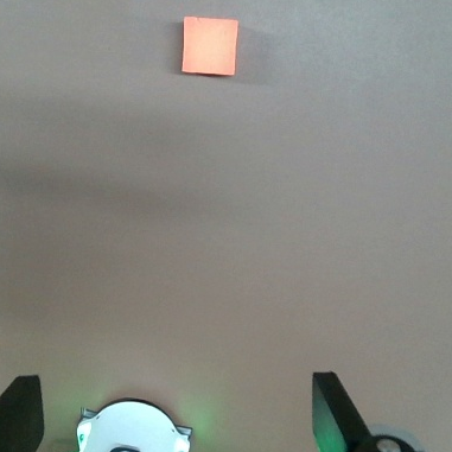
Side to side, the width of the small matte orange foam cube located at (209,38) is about 62 millimetres.
